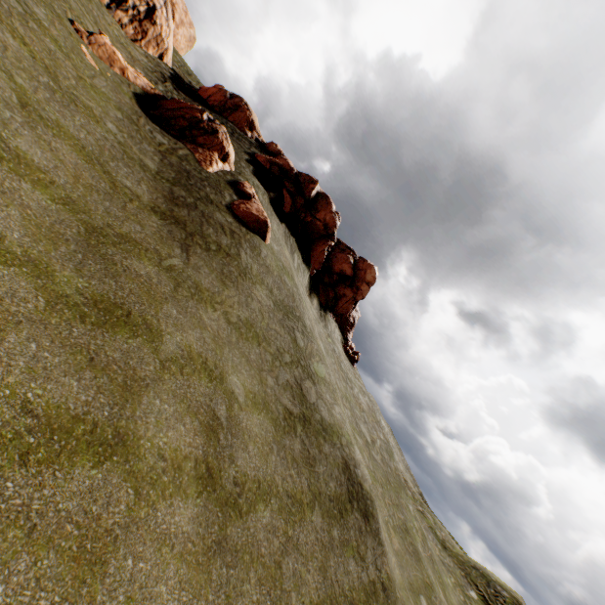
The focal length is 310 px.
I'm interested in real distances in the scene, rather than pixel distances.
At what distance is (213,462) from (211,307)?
576cm

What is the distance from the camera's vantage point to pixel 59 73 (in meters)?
12.3

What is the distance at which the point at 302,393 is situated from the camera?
15.9 meters

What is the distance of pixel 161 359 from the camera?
28.8 feet

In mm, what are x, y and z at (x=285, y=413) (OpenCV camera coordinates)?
(-765, 5028, 14049)

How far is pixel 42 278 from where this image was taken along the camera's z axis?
22.5ft

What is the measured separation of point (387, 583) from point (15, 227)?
1838 centimetres

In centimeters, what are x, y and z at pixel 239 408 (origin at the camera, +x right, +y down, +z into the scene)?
(-225, 379, 1118)

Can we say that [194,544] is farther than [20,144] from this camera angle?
No

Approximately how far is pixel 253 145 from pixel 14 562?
3195 centimetres

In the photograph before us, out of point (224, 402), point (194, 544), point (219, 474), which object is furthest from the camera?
point (224, 402)

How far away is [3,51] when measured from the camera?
31.8 feet

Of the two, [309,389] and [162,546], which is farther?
[309,389]

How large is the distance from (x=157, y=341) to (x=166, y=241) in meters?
4.76

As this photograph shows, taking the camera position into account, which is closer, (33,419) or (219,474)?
(33,419)

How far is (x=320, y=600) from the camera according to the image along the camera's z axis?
9.97m

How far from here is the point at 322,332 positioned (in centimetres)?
2875

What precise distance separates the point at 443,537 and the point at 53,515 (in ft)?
155

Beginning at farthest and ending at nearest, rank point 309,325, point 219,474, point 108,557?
point 309,325 > point 219,474 > point 108,557

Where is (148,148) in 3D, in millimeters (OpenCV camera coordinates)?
(-7728, -7705, 15733)

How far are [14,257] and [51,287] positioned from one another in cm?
85

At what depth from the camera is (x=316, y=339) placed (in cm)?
2153

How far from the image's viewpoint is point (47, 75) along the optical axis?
1139cm
